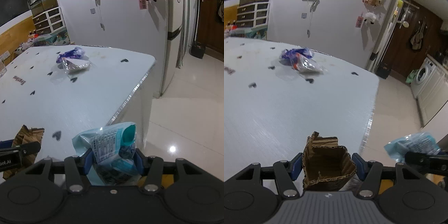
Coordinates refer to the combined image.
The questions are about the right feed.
- does the camera sit more than 0.5 feet from the white table at (x=259, y=112)
[1] Yes
[2] No
- [1]
- How much is the distance from the point at (x=372, y=149) to the point at (x=237, y=51)?
[1] 2.4 feet
[2] 4.2 feet
- [2]
- Not the pixel distance, the real one: how far is the point at (x=403, y=108) from the white table at (x=259, y=112)?
[1] 6.4 feet
[2] 3.1 feet
- [1]
- The point at (x=393, y=98) and the point at (x=340, y=107): distance?
[1] 4.2 feet
[2] 6.0 feet
- [2]
- Determine whether the point at (x=415, y=72) is positioned farther from the camera than the point at (x=427, y=94).
[1] No
[2] Yes
- [2]
- I'd like to know which is nearer the camera: the point at (x=372, y=149) or the point at (x=403, y=108).
[1] the point at (x=403, y=108)
[2] the point at (x=372, y=149)
- [2]
- Give me the depth of the point at (x=237, y=51).
[1] 3.0 feet
[2] 1.5 feet
- [2]
- What's the range from the camera to the point at (x=393, y=98)?
[1] 1.1 feet
[2] 2.0 feet
[3] 3.5 feet
[4] 6.2 feet
- [4]
